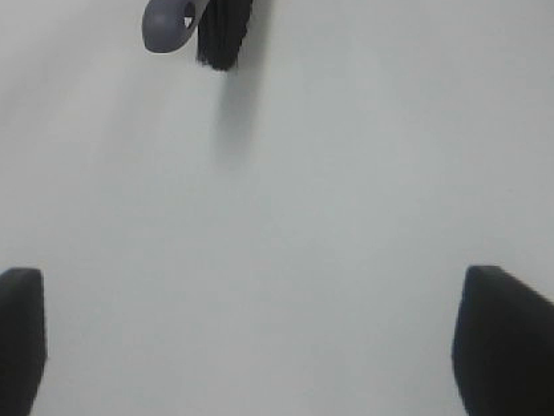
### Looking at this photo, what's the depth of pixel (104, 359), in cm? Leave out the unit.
38.0

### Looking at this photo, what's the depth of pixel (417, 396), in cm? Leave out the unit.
37.8

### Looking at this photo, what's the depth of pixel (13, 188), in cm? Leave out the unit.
45.3

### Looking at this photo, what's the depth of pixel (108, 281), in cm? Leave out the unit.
41.1

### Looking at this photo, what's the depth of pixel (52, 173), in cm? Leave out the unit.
46.3

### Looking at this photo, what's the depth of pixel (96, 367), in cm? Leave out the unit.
37.7

